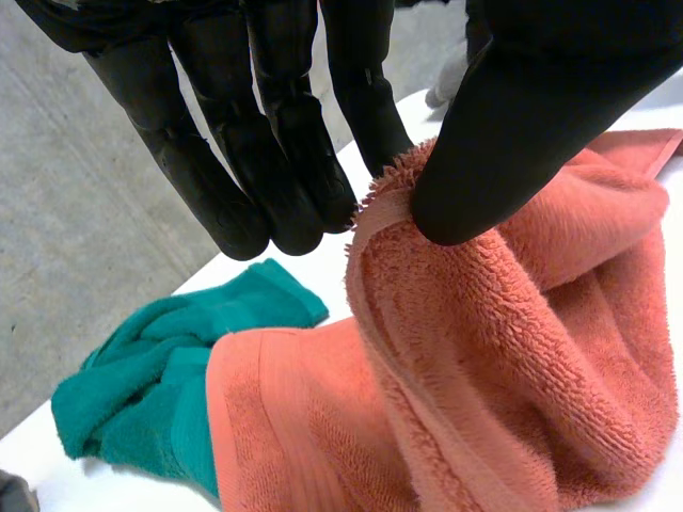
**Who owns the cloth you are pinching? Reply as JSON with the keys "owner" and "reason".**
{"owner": null, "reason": "The photo doesn't show who owns the cloth, so I can't tell."}

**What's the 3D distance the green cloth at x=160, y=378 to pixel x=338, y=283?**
19.6 cm.

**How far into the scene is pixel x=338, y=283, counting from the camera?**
45.6 cm.

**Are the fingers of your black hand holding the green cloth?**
No, the black fingers are holding the coral-coloured cloth, not the green one.

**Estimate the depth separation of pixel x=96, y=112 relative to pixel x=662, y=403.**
37.5 cm.

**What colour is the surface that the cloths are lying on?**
The cloths are lying on a white surface.

